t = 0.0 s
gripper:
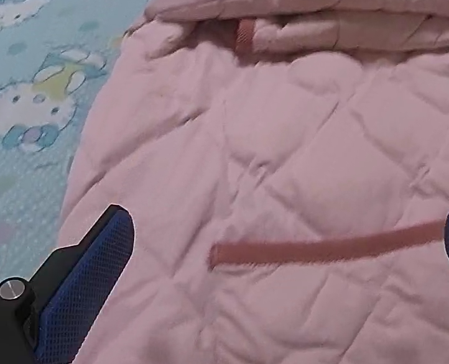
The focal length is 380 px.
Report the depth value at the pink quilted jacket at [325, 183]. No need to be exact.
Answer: 20 centimeters
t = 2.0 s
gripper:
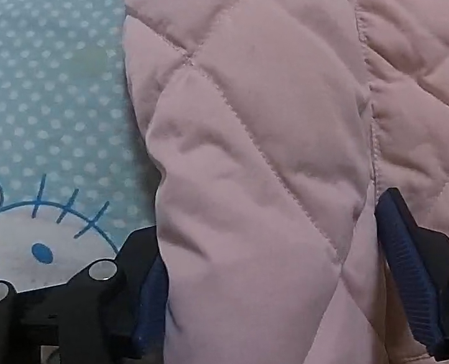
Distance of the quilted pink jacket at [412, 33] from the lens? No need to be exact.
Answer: 11 centimeters
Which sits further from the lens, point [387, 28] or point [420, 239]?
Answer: point [387, 28]
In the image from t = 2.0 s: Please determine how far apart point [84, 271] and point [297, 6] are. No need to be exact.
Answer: 9 centimeters
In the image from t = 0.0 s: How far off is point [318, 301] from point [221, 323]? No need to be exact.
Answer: 5 centimeters
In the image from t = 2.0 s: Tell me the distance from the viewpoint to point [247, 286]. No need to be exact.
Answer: 8 centimeters
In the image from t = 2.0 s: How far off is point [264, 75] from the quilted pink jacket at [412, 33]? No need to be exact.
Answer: 6 centimeters
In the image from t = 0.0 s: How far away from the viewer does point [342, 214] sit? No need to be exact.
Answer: 19 centimeters
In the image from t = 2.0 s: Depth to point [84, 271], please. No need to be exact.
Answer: 8 centimeters
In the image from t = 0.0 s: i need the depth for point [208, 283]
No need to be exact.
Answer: 18 centimeters
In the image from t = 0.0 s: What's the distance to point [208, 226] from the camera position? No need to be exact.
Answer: 19 centimeters
